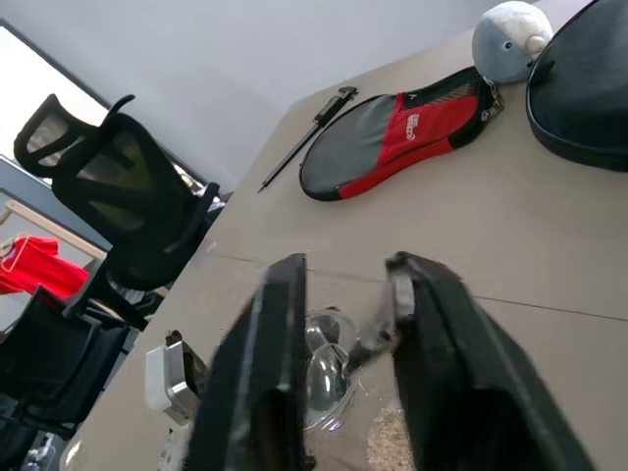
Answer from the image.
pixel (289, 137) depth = 0.736 m
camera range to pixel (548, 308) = 0.252 m
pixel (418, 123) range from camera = 0.436 m
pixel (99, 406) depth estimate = 0.594 m
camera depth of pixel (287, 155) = 0.686 m
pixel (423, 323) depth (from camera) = 0.070 m
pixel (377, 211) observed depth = 0.427 m
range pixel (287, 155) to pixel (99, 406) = 0.506 m
